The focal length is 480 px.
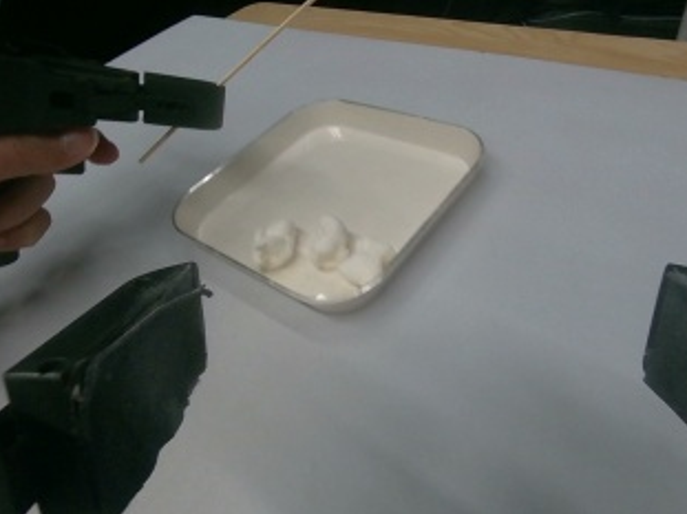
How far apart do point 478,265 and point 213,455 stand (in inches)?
5.83

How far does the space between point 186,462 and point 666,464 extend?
182mm

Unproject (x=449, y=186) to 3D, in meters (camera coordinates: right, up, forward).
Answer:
(0.063, 0.042, 0.279)

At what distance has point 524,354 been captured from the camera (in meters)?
0.198

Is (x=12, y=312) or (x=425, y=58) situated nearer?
(x=12, y=312)

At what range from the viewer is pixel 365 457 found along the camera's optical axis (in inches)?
7.29

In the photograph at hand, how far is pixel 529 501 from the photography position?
16.1cm

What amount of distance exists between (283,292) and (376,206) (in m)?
0.081

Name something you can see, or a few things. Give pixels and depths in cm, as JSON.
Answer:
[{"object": "tray", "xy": [460, 142], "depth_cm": 28.8}, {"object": "bench", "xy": [573, 215], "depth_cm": 24.5}]

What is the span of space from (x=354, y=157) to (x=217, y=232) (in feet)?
0.333

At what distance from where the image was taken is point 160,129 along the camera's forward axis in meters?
0.417

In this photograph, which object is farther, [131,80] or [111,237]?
[111,237]

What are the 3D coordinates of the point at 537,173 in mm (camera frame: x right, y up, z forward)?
(114, 49, 273)

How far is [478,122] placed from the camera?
1.053 feet

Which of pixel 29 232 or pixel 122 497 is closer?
pixel 122 497

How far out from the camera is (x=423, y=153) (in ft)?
1.011

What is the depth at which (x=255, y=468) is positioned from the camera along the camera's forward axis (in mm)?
193

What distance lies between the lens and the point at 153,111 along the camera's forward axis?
243mm
